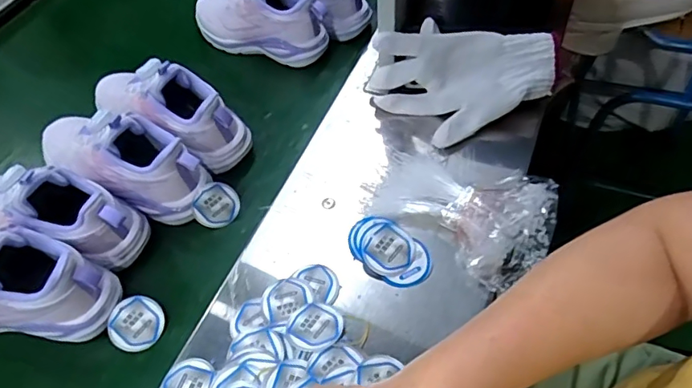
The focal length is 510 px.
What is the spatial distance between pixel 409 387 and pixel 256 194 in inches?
12.95

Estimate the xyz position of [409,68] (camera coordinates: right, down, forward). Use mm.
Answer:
(73, -144, 582)

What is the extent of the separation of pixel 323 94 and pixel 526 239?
0.33 meters

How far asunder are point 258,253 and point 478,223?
211 millimetres

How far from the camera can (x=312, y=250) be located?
1.625 feet

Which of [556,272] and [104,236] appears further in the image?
[104,236]

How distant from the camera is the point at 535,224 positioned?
18.61 inches

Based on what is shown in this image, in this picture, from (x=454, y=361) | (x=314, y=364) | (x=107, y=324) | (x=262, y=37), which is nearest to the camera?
(x=454, y=361)

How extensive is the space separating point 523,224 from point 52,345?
45.8 centimetres

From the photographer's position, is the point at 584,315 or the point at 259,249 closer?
the point at 584,315

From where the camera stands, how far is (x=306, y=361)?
417mm

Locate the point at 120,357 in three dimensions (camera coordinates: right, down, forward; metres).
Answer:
(-0.210, 0.153, 0.472)

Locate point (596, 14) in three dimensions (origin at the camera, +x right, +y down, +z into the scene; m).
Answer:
(0.469, -0.336, 0.949)

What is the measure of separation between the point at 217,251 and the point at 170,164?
4.04 inches

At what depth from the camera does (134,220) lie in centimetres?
51.1

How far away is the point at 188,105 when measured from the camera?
59.7cm

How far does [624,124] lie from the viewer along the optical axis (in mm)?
1493

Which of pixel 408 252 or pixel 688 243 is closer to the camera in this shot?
pixel 688 243

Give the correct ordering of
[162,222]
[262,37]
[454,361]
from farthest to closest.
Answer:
[262,37]
[162,222]
[454,361]

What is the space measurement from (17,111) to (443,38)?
0.63 metres

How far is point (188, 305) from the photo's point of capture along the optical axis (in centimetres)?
49.7

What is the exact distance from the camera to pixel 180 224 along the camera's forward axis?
0.55 meters

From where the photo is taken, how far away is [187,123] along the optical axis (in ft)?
1.75
